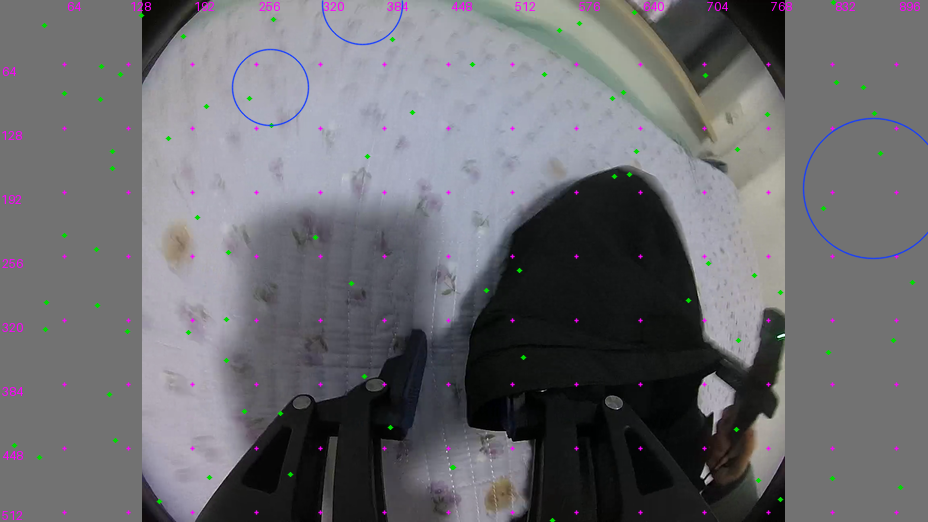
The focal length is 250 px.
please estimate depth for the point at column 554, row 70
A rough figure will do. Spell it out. twenty centimetres
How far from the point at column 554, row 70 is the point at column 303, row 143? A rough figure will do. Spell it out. twenty-eight centimetres
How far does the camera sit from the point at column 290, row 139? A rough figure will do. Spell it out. nine centimetres
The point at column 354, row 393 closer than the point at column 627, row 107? yep
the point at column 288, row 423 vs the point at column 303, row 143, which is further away the point at column 303, row 143
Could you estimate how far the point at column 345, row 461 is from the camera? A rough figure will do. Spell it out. four centimetres
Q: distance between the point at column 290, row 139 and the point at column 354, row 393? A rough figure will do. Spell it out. twelve centimetres
